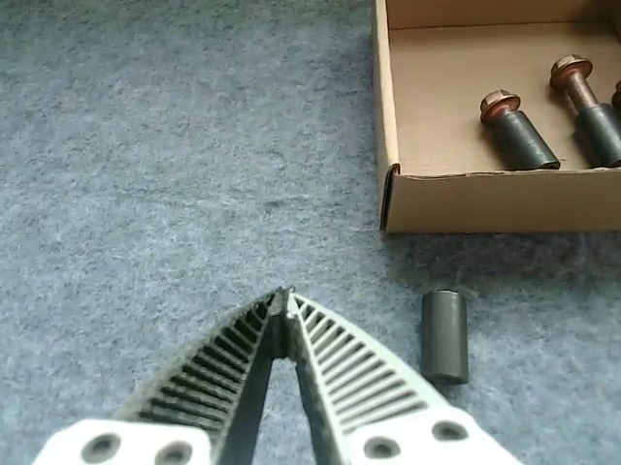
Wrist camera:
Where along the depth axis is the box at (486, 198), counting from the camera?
17.9 centimeters
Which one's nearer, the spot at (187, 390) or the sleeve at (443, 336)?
the spot at (187, 390)
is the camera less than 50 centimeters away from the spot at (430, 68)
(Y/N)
Y
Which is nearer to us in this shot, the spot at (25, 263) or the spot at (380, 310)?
the spot at (380, 310)
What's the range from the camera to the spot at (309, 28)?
29.6 centimeters
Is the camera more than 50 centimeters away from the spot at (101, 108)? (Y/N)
N
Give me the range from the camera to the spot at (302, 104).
26.2 centimeters
